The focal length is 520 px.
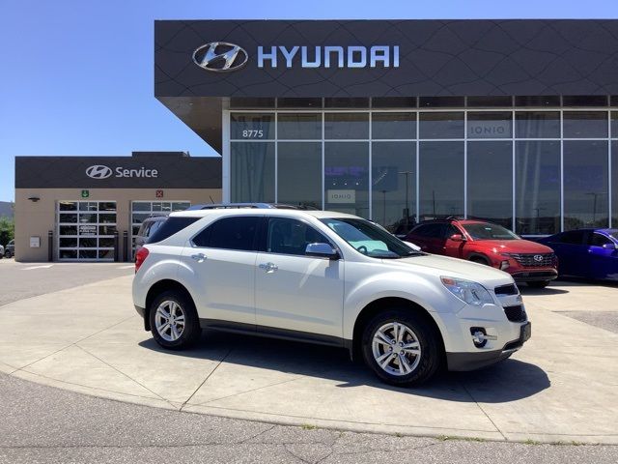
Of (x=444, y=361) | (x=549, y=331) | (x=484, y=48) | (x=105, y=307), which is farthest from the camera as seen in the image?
(x=484, y=48)

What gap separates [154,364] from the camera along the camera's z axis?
19.9 ft

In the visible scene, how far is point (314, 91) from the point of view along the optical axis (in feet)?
49.2

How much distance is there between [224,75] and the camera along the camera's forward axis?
1493cm

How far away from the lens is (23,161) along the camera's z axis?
86.3 feet

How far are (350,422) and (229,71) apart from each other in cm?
1251

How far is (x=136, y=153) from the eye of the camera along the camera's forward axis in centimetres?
2875

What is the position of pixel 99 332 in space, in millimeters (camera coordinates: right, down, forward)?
(-3180, 1520, 7910)

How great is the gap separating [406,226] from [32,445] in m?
13.5

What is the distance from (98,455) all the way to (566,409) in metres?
3.97

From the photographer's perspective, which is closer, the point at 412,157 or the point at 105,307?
the point at 105,307

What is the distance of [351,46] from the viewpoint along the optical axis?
14.9 meters

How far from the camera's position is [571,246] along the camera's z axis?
1380 centimetres

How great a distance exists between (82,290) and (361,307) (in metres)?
9.79

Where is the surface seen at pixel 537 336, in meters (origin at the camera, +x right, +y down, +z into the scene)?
(3.32, 1.52, 7.56)

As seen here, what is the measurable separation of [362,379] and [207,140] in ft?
67.3

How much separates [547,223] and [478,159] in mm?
2950

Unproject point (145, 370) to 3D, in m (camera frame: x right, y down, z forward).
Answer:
(-1.84, 1.56, 5.85)

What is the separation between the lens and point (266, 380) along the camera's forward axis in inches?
216

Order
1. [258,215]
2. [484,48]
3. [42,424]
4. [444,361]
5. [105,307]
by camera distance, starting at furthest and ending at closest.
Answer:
[484,48]
[105,307]
[258,215]
[444,361]
[42,424]

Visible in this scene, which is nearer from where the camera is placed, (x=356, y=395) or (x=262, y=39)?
(x=356, y=395)

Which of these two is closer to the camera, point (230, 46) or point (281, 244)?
point (281, 244)

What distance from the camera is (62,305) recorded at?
409 inches
